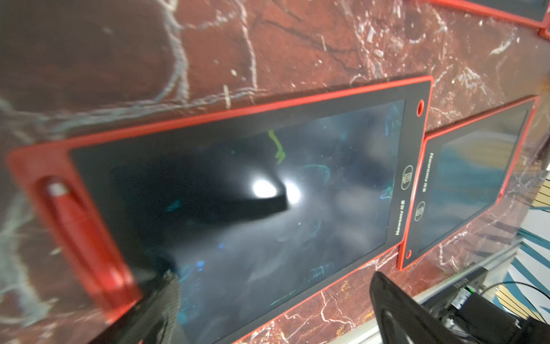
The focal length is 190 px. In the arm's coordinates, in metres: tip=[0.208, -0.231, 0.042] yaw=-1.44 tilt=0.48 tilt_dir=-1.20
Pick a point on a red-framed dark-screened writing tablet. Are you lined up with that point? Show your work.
Red-framed dark-screened writing tablet: at (258, 198)
Spot straight below the gripper: (255, 246)
Gap right in the picture ≈ 0.003 m
Gap up in the picture ≈ 0.030 m
Picture right, in the arm's axes = (cos(yaw), sin(yaw)) = (cos(-1.44), sin(-1.44)) = (0.130, -0.991)
Picture up, in the arm's axes = (-sin(yaw), cos(yaw)) = (0.991, 0.130)
Move = gap right × picture right + gap up × picture up = 0.003 × (0.130, -0.991) + 0.030 × (0.991, 0.130) = (0.030, 0.001) m
New position = tip + move = (0.208, -0.231) + (0.030, 0.001) = (0.238, -0.230) m
Length of the move = √(0.030² + 0.001²) = 0.030 m
Lined up (within 0.02 m)? 0.030 ≥ 0.02, so no
